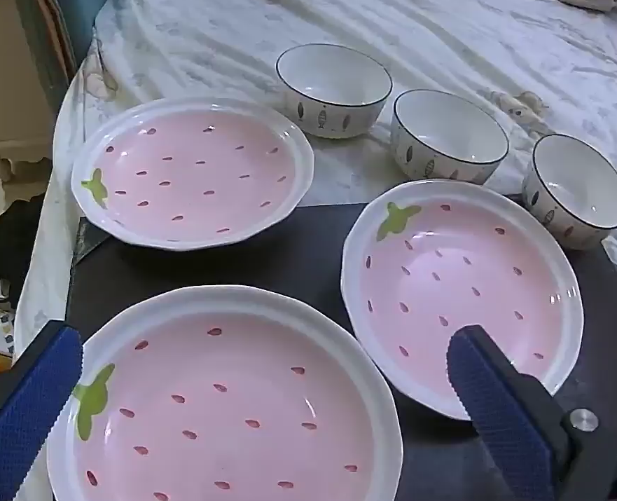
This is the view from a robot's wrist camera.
Input: Say which is more distant from the camera: the dark board at <611, 314> or the spot at pixel <165, 450>.
Output: the dark board at <611, 314>
Input: What depth would a depth sensor at the camera report for the spot at pixel <292, 40>, in cm?
Output: about 49 centimeters
Input: Please tell me the depth of the bedsheet at <401, 20> as seen from the camera. Give it in cm.
Output: about 56 centimeters
